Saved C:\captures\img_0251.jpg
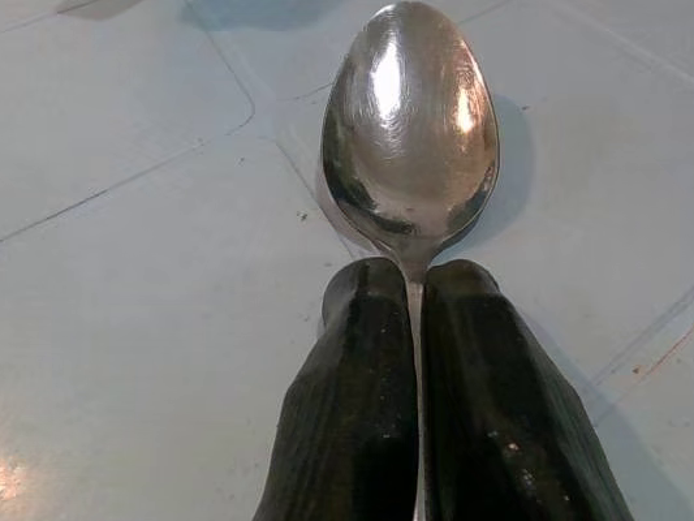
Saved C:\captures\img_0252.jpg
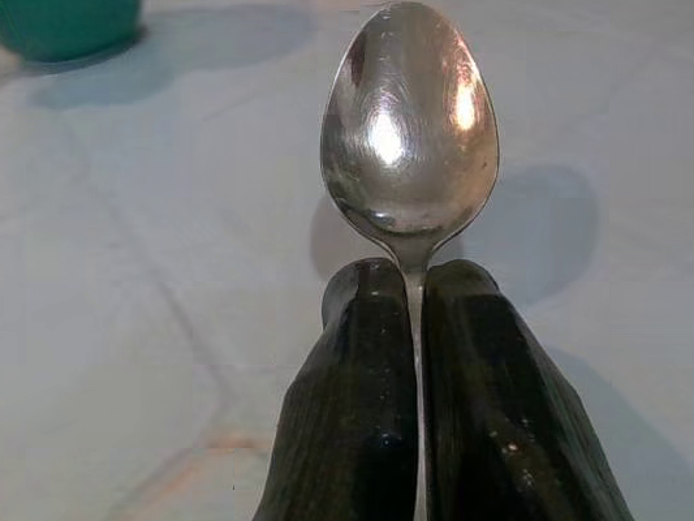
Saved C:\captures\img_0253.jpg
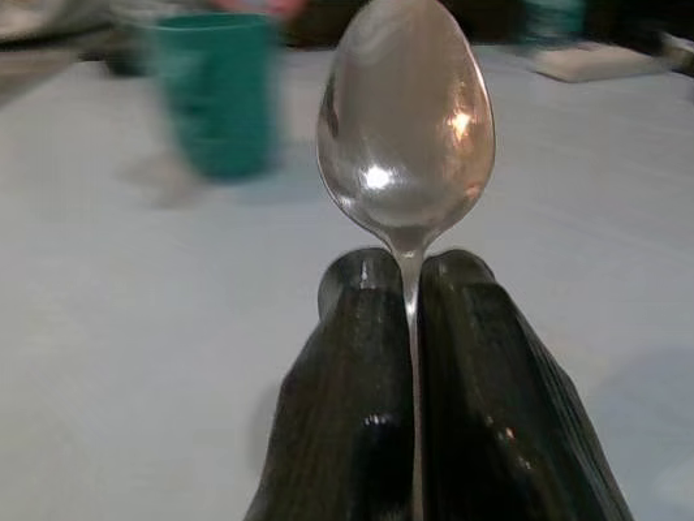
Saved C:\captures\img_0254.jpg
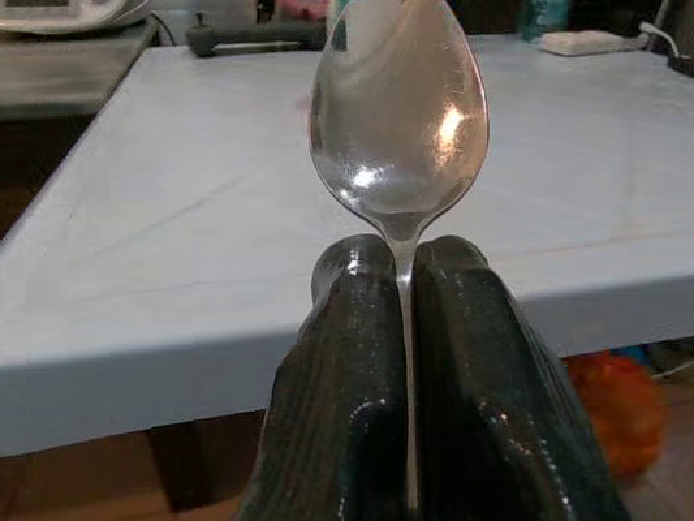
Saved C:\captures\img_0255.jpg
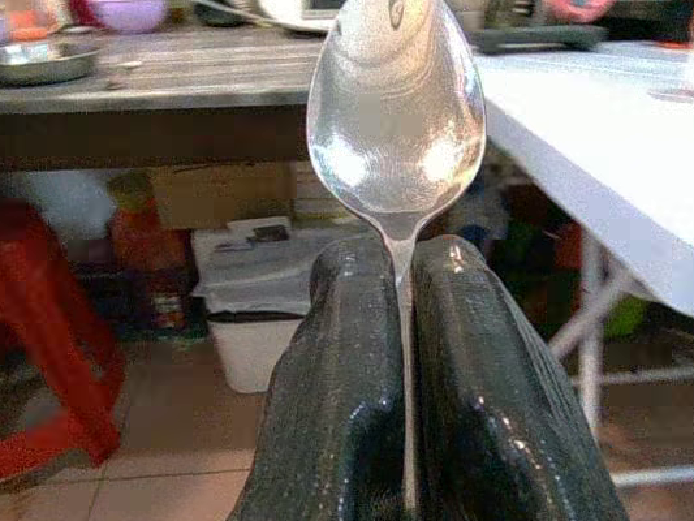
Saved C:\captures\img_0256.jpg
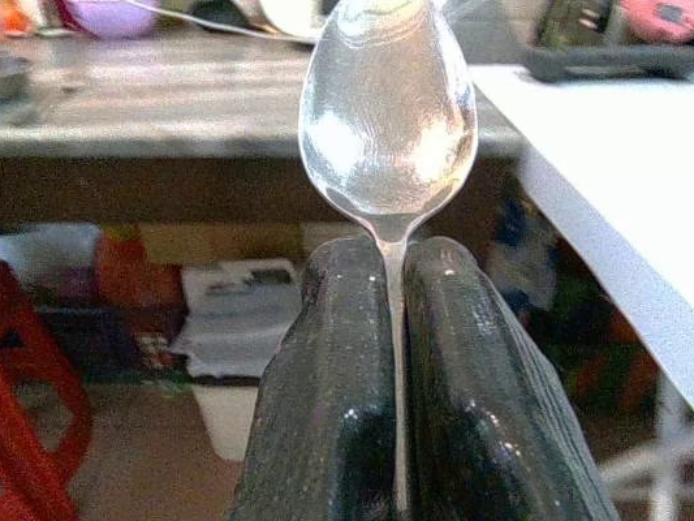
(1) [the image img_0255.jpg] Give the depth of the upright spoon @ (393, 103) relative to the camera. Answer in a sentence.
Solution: It's roughly 113 mm from the lens.
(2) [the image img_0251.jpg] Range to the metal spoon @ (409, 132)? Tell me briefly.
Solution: Estimated at 119 mm.
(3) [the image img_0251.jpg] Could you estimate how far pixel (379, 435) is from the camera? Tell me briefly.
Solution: Close to 60 mm.
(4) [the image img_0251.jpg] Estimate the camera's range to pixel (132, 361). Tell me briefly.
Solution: Roughly 106 mm.
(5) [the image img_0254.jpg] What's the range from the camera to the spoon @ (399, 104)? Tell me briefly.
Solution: 114 mm, roughly.
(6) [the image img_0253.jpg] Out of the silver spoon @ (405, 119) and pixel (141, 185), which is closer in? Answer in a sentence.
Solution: The silver spoon @ (405, 119) is nearer the lens.
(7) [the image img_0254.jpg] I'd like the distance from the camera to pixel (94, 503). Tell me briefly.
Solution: Close to 951 mm.
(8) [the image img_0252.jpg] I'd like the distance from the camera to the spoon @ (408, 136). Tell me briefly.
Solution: Looks like 115 mm.
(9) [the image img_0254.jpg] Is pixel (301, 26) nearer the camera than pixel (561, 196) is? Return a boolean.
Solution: False
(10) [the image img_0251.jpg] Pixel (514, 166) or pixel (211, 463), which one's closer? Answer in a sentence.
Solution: I'd say pixel (211, 463).
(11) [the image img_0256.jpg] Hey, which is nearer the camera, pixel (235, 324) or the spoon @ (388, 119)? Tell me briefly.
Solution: the spoon @ (388, 119)
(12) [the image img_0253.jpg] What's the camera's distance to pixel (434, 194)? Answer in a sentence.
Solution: That's 113 mm.
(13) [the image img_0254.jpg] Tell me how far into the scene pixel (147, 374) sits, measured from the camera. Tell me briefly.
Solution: Close to 203 mm.
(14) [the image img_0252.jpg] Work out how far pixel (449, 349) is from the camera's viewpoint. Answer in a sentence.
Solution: It's roughly 71 mm from the lens.
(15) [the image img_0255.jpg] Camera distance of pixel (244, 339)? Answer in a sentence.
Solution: I'd estimate 1096 mm.
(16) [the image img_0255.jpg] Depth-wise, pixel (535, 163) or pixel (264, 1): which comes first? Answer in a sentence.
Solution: Pretty sure it's pixel (535, 163).
